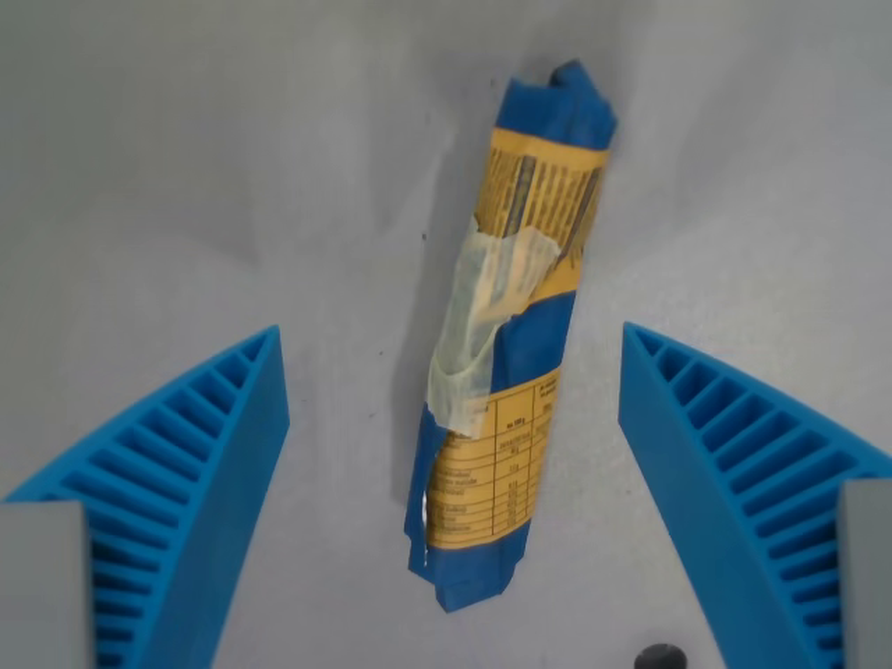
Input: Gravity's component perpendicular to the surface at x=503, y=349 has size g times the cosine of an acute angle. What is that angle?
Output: About 34°.
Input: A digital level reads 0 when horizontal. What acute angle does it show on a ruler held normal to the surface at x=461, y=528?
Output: About 81°.
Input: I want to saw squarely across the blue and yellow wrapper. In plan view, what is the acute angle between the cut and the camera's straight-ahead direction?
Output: About 81°.
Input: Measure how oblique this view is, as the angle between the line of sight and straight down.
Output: About 21°.
